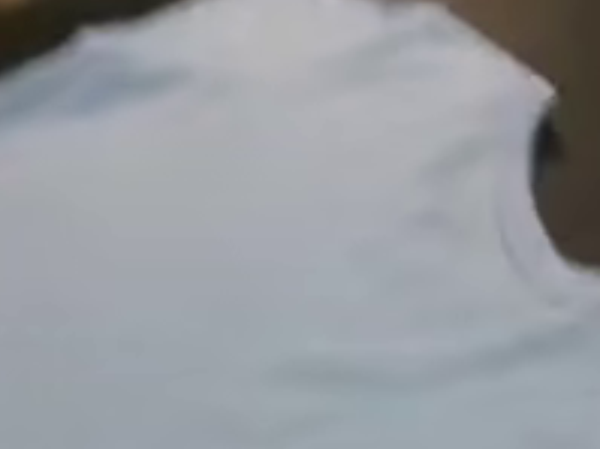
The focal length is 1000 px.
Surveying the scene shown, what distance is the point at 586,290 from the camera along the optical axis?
0.404m

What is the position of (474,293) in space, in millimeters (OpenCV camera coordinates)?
(73, 29, 413)

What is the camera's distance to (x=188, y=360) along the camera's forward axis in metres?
0.409

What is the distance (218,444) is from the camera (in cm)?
36.8

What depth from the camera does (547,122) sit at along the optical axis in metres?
0.539

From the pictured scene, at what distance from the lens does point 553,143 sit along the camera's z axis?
20.59 inches

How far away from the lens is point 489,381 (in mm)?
371

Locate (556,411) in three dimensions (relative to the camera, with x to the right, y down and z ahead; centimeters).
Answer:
(9.2, 6.7, 35.2)

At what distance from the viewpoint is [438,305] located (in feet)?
1.348

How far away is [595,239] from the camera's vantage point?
0.447 metres

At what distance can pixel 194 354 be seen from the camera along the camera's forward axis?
16.14 inches

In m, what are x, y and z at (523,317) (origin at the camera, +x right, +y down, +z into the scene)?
(0.089, 0.038, 0.398)
